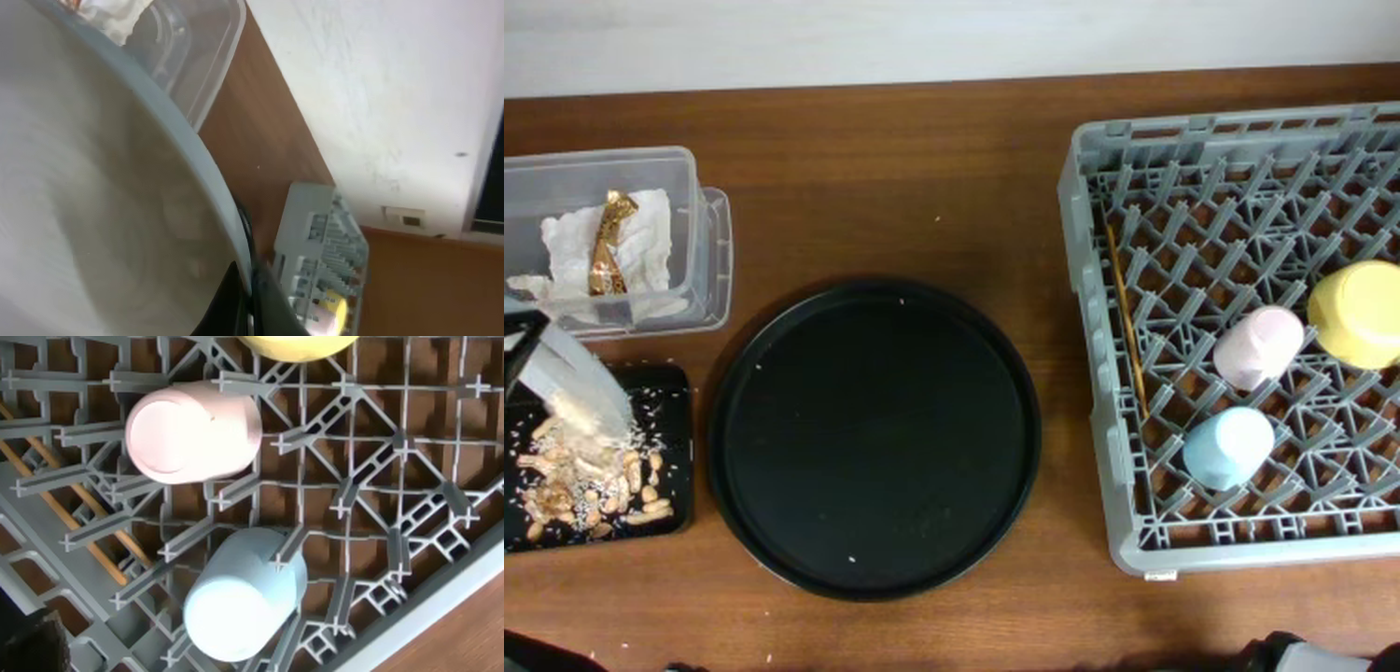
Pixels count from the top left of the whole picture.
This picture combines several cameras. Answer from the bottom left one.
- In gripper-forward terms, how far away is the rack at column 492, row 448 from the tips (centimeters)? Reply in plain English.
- In the gripper's forward direction, the gap from the tips to the rack at column 492, row 448 measures 25.4 cm.
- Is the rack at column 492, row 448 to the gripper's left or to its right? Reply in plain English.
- With respect to the fingers, the rack at column 492, row 448 is located on the right.
